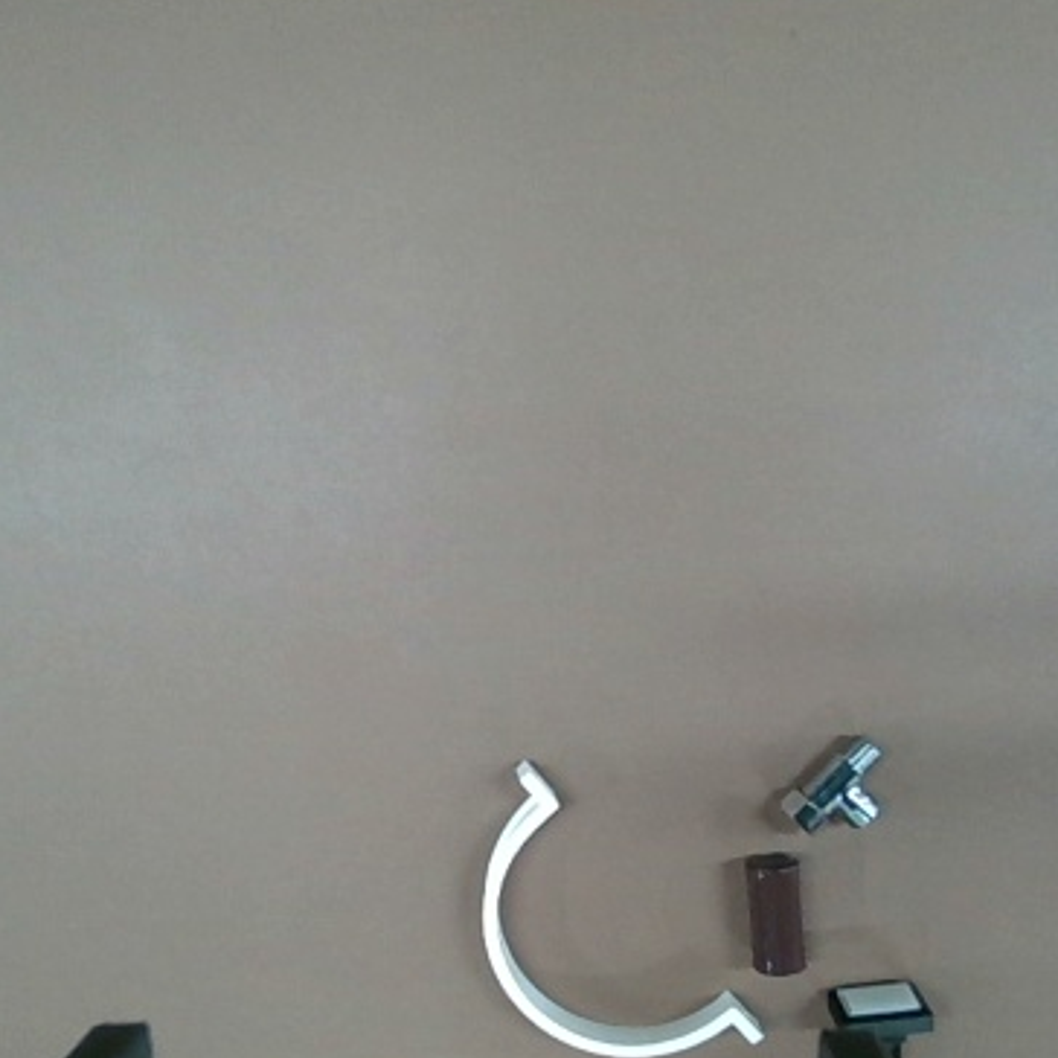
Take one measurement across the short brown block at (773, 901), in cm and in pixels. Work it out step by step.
Real span ≈ 6.5 cm
Opposite edges: (769, 856), (781, 974)
Span in pixels = sqrt((781 - 769)^2 + (974 - 856)^2) = 119 px
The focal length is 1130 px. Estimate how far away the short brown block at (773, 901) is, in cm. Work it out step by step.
Depth = focal length * real span / span in pixels = 1130 * 6.5 / 119 = 61.7 cm
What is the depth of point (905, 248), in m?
0.58
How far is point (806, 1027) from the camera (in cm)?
63.7
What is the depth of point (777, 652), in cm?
61.0
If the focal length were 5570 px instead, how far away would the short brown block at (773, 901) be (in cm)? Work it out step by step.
Depth = focal length * real span / span in pixels = 5570 * 6.5 / 119 = 304.2 cm
